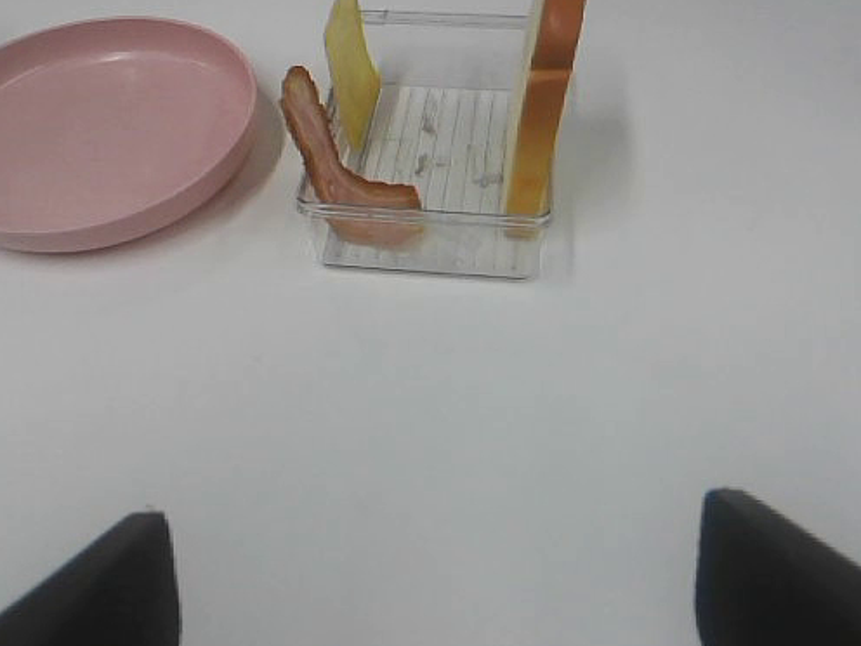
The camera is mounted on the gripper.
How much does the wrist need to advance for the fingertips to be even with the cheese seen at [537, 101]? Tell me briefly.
33.0 centimetres more.
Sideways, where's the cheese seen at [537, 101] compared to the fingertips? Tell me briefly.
It's 6.1 centimetres right.
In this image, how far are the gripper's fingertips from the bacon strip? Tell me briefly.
My estimate: 36.0 centimetres.
